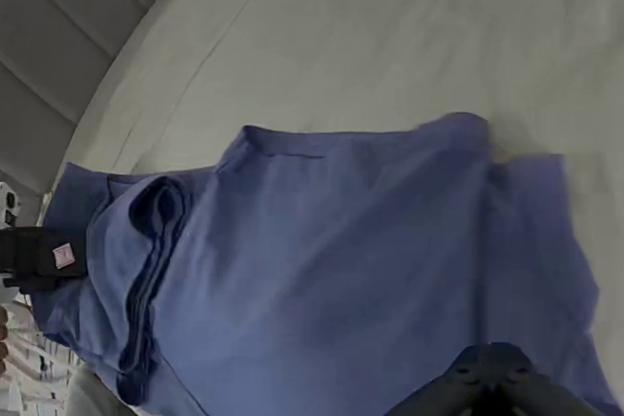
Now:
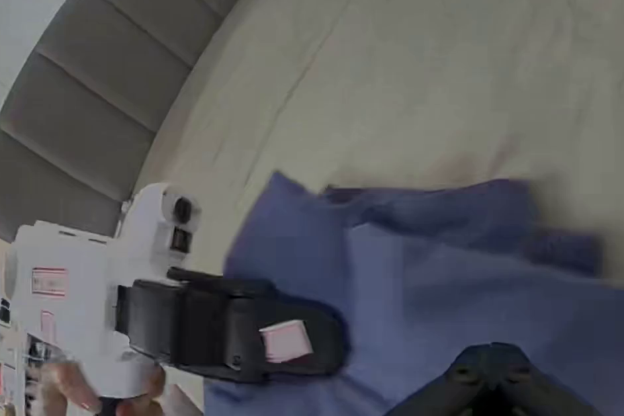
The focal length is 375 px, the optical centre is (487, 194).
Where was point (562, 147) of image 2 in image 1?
[426, 95]
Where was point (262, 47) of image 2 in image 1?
[178, 33]
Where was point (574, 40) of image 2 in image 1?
[449, 5]
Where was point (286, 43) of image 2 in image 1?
[200, 28]
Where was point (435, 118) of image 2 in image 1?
[318, 80]
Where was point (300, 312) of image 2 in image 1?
moved
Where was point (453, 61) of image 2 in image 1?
[341, 31]
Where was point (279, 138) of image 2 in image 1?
[184, 113]
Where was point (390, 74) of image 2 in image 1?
[285, 46]
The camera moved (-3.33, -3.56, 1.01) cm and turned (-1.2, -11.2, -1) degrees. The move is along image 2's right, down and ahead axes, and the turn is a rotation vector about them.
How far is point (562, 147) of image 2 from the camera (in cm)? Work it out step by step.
Same point in image 1: (426, 95)
Lens distortion: small
With the camera's turn undone = (426, 95) rotated by (1.2, 11.2, 1) degrees = (501, 87)
Parallax in x = 501 - 562 = -61 px
Pixels from centre = 501 - 487 = 14 px
Depth = (focal length * move right - pixels from centre * move ahead) / parallax = (375 * (-3.33) - 14 * 1.01) / (-61) = (-1248.75 - 14.14) / (-61) = -1262.89 / (-61) = 20.7 cm
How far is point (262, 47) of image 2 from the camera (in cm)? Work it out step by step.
Same point in image 1: (178, 33)
Lens distortion: too large to triangulate
Depth ~ 44.6 cm
